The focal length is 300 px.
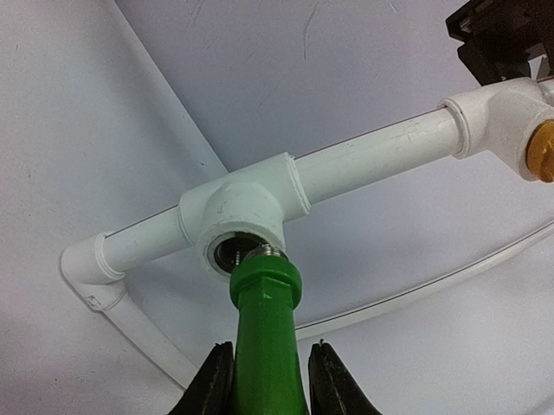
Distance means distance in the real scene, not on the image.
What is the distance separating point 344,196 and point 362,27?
1.291 feet

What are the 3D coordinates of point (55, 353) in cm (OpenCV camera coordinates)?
(-13.9, 9.4, 14.3)

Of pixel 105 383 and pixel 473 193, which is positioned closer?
pixel 105 383

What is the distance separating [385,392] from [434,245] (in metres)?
0.324

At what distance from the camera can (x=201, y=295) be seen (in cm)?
37.7

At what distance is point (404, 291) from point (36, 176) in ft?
2.019

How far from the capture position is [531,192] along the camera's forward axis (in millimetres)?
550

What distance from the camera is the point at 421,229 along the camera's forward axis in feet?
1.995

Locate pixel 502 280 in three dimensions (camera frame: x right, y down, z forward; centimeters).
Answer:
(49.0, 15.4, 48.7)

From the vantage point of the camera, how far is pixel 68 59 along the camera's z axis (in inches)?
9.12

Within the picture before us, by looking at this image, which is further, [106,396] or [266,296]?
[106,396]

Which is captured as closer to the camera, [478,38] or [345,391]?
[345,391]

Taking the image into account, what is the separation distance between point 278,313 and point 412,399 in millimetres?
538

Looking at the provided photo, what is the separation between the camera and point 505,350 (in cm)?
41.5

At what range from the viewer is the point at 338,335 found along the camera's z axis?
54.3 centimetres

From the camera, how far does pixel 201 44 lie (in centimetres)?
46.3

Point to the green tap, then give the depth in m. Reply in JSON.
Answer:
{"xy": [264, 311], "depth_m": 0.090}

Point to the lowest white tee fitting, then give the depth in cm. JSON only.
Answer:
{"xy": [247, 207], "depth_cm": 12.7}

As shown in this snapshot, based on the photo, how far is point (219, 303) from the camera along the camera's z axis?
42.1 centimetres
